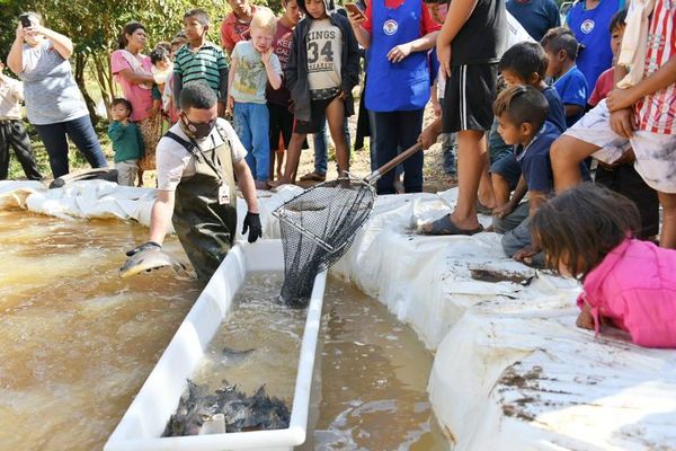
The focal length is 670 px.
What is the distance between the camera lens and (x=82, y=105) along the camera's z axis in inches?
279

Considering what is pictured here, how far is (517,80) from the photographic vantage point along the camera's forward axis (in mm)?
3705

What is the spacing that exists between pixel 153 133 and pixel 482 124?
4.36m

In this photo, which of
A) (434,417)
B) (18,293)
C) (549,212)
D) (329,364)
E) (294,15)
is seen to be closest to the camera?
(549,212)

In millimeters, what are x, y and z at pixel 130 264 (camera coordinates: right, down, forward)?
(-952, 178, 3080)

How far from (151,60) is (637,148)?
565cm

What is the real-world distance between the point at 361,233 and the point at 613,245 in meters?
2.37

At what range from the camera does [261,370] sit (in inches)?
127

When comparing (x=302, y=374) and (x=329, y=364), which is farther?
(x=329, y=364)

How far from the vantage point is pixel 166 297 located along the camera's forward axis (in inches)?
176

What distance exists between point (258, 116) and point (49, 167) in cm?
565

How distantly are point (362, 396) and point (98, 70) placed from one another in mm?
9890

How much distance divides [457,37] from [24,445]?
2.99m

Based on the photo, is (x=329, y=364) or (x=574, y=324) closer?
(x=574, y=324)

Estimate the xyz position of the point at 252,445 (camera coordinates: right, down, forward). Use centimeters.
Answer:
(-27, 70, 215)

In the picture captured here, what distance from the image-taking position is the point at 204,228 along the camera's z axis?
13.9ft

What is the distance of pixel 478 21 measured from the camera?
3.77 metres

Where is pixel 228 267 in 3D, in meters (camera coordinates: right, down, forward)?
(-0.65, 0.25, 3.96)

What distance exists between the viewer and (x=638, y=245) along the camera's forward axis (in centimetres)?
233

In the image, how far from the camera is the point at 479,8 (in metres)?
3.75

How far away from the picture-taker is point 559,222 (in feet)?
7.56

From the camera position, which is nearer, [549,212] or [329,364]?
[549,212]

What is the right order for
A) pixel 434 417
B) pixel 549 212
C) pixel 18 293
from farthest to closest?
pixel 18 293
pixel 434 417
pixel 549 212
